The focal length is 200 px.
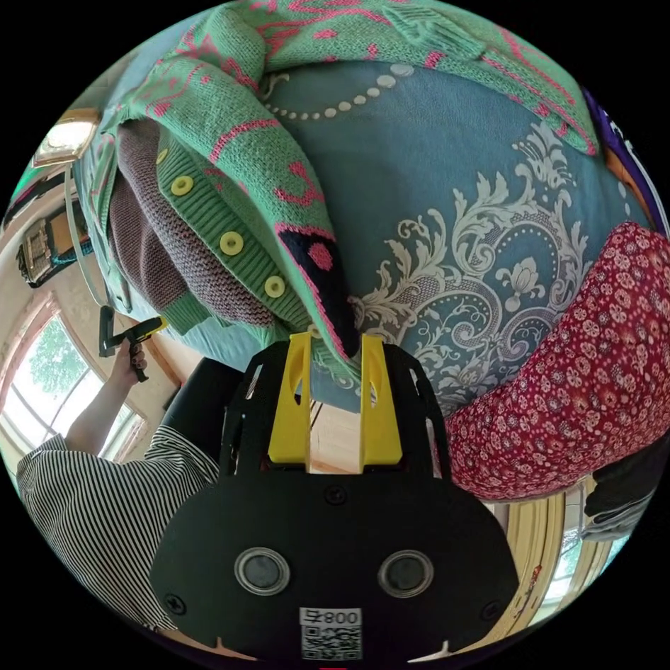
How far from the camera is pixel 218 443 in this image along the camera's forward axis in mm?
382

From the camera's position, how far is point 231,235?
16.4 centimetres

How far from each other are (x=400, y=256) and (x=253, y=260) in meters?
0.146

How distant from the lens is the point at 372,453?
6.0cm

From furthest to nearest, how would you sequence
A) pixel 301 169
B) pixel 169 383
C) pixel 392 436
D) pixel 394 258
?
pixel 169 383, pixel 394 258, pixel 301 169, pixel 392 436

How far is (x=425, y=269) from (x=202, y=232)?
215 millimetres

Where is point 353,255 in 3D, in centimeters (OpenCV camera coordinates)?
(1.8, -7.8, 18.6)

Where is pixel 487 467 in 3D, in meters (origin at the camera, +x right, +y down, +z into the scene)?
(0.158, 0.135, 0.139)

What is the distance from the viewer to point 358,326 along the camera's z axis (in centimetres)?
23.8

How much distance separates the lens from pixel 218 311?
216 millimetres

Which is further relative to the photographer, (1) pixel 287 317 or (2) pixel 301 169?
(1) pixel 287 317

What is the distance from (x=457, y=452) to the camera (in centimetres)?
18.4

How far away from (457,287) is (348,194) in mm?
132

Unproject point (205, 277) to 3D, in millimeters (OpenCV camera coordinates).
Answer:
(-137, -61, 179)

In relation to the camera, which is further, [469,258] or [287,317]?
[287,317]

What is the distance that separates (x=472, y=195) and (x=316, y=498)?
20.6 cm

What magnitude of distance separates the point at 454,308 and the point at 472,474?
0.190 meters

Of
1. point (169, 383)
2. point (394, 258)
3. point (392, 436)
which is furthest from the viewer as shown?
point (169, 383)

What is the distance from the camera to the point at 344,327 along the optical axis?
0.199 m

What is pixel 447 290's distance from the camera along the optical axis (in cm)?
17.2

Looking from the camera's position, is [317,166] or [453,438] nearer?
[317,166]

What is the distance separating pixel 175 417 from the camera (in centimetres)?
37.1

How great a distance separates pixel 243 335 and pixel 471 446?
0.374 m
